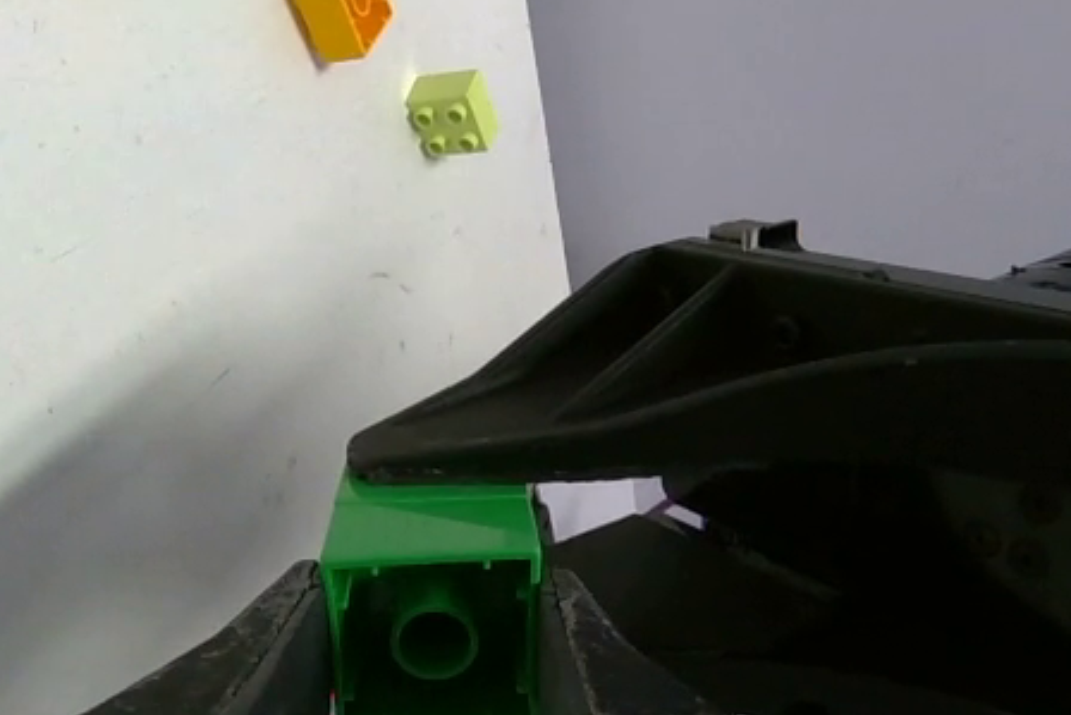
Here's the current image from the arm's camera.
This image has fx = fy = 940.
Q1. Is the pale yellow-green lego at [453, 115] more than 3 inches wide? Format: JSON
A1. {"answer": false}

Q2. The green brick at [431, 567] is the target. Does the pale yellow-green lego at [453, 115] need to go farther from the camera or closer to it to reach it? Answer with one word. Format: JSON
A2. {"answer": "closer"}

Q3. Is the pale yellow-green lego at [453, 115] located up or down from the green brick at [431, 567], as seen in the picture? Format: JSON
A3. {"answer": "up"}

